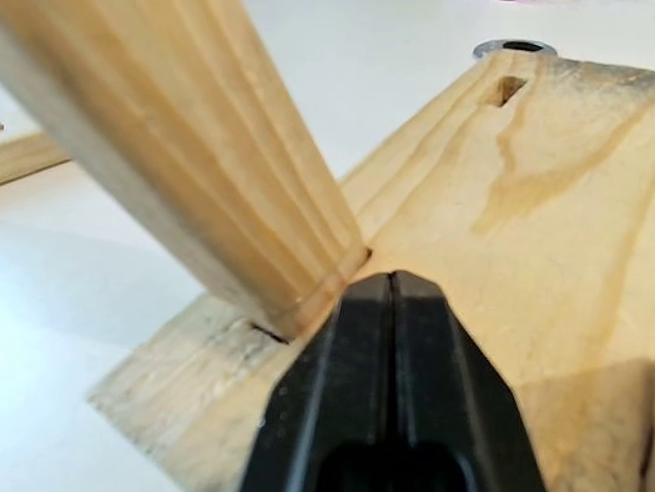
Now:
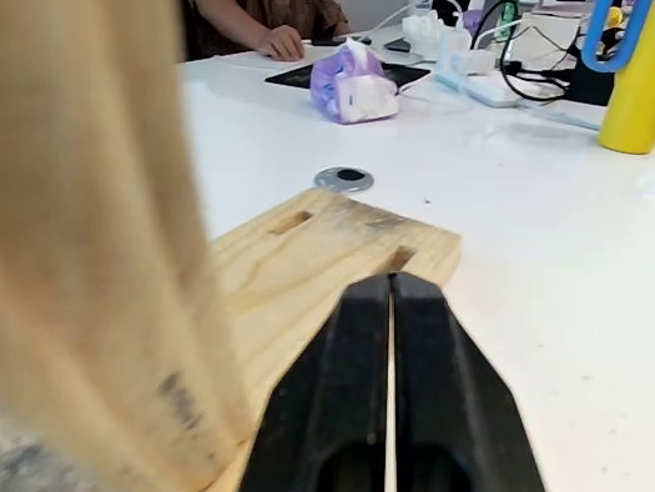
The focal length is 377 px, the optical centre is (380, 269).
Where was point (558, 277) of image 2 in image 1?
out of view
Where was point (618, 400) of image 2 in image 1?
out of view
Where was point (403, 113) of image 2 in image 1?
out of view
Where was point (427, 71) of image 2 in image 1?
out of view
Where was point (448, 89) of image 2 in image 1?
out of view
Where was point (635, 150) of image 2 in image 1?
out of view
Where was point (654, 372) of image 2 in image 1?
out of view
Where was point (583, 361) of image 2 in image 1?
out of view
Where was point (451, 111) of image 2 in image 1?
out of view
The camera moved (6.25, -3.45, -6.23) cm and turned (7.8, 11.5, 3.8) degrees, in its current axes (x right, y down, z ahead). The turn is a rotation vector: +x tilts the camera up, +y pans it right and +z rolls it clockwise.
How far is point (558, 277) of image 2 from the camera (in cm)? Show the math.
Match in image 1: out of view, so can't triangulate
Depth by eye ≈ 26.6 cm
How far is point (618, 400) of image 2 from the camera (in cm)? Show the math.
Match in image 1: out of view, so can't triangulate
Depth by eye ≈ 19.0 cm
